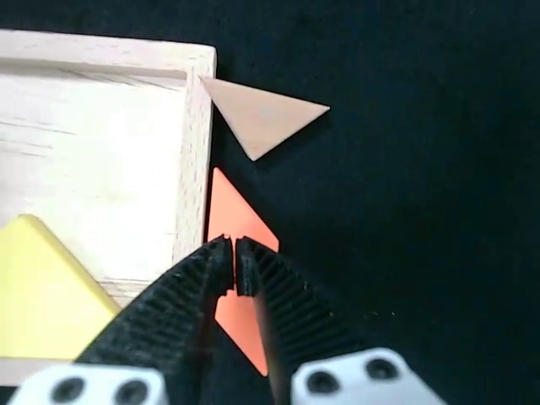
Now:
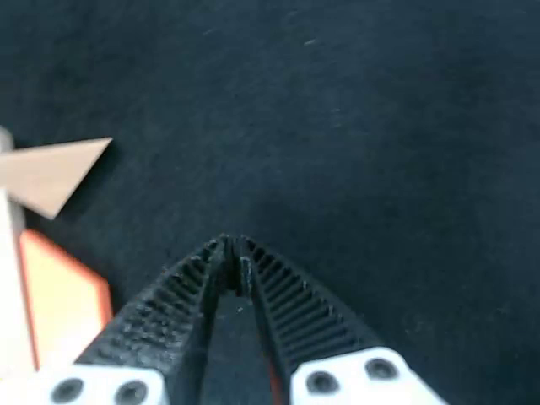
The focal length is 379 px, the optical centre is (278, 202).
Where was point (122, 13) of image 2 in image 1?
out of view
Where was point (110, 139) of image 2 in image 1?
[327, 108]
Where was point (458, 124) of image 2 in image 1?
out of view
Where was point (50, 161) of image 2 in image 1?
[265, 106]
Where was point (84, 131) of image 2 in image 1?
[304, 88]
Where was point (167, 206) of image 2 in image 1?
[354, 192]
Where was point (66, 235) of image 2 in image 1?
[253, 183]
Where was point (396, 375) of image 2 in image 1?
on the gripper
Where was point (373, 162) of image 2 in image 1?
out of view
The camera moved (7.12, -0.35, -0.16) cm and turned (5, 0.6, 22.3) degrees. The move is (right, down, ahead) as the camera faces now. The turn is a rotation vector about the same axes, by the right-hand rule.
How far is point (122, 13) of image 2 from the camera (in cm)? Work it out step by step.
Same point in image 1: out of view, so can't triangulate
Depth by eye ≈ 16.1 cm
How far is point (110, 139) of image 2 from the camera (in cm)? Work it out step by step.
Same point in image 1: (327, 108)
Lens distortion: small
With the camera's turn undone = (327, 108) rotated by (-5, -0.6, -22.3) degrees = (290, 131)
Disparity in x = 290 − 110 = 180 px
Pixels from centre = 290 − 278 = 12 px
Depth = (focal length × move right − pixels from centre × move ahead) ÷ disparity = (379 × 7.12 − 12 × (-0.16)) ÷ 180 = (2698.48 − (-1.92)) ÷ 180 = 2700.4 ÷ 180 = 15.0 cm
